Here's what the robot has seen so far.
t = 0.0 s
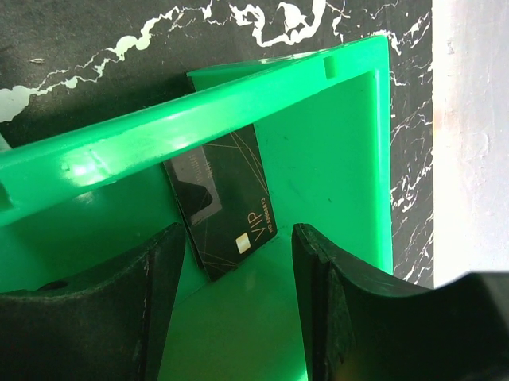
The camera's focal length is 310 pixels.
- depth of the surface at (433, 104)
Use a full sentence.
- From the viewpoint of this photo, the surface at (433, 104) is 344 millimetres away.
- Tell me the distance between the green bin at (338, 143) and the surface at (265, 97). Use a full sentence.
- The distance separating the green bin at (338, 143) and the surface at (265, 97) is roughly 59 millimetres.
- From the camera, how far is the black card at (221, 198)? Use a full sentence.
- The depth of the black card at (221, 198) is 168 millimetres.
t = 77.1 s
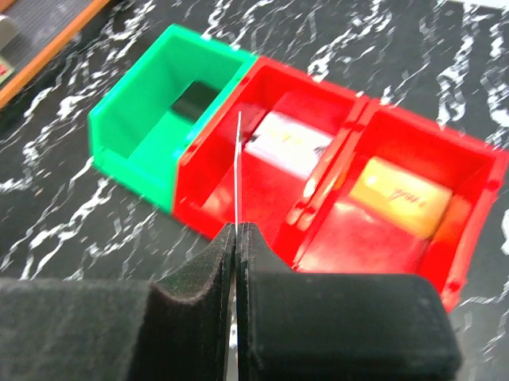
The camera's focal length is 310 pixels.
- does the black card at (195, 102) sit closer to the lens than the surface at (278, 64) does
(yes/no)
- No.
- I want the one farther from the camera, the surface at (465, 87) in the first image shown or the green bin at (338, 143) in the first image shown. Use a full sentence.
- Given the surface at (465, 87) in the first image shown and the green bin at (338, 143) in the first image shown, the farther one from the lens is the surface at (465, 87) in the first image shown.
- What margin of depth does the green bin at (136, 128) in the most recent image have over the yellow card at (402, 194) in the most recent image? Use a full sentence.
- The range offset of the green bin at (136, 128) in the most recent image beyond the yellow card at (402, 194) in the most recent image is 56 millimetres.
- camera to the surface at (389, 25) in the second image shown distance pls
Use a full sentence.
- The surface at (389, 25) in the second image shown lies at roughly 419 millimetres from the camera.
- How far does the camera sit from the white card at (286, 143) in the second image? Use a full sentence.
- The distance from the camera to the white card at (286, 143) in the second image is 357 millimetres.
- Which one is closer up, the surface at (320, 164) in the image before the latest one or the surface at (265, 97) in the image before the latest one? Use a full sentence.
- Of the surface at (320, 164) in the image before the latest one and the surface at (265, 97) in the image before the latest one, the camera is closer to the surface at (265, 97) in the image before the latest one.
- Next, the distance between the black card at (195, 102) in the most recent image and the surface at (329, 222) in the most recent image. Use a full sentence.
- The distance from the black card at (195, 102) in the most recent image to the surface at (329, 222) in the most recent image is 226 millimetres.
